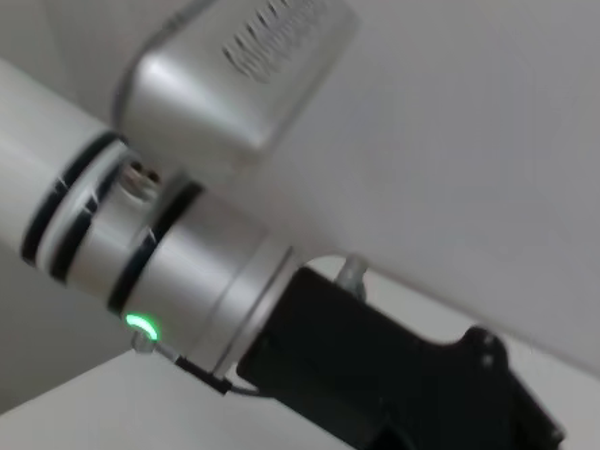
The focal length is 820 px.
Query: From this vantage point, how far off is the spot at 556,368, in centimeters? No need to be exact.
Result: That's 62 cm.
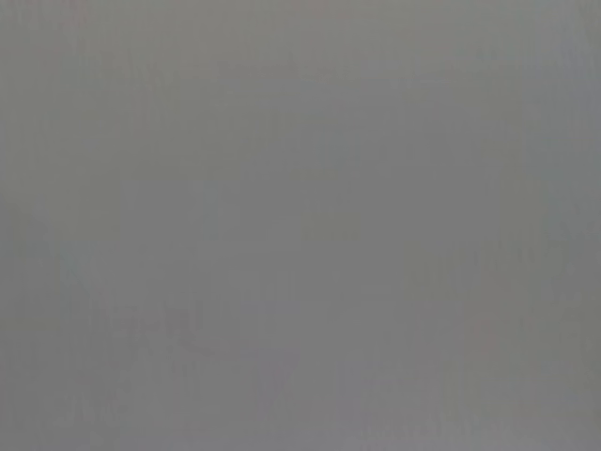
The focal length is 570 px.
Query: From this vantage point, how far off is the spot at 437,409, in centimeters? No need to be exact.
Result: That's 44 cm.
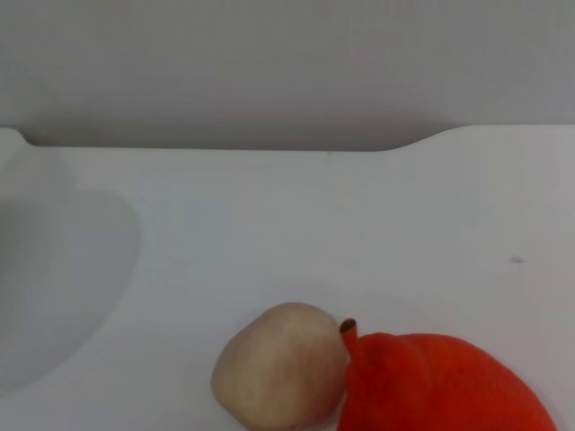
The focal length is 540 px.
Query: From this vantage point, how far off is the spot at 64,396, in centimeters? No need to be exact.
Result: That's 31 cm.
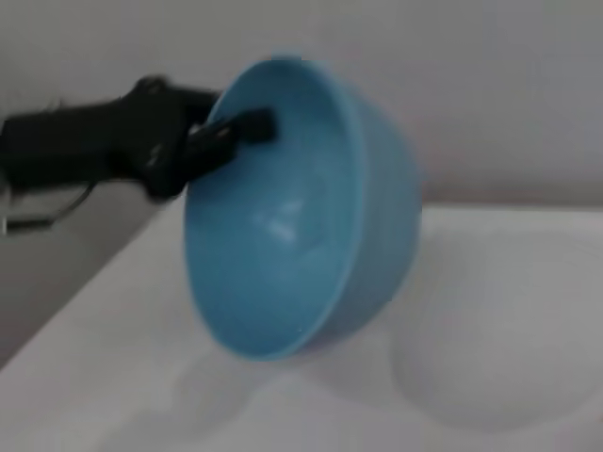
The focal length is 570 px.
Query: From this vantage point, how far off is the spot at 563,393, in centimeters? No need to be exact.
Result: That's 34 cm.
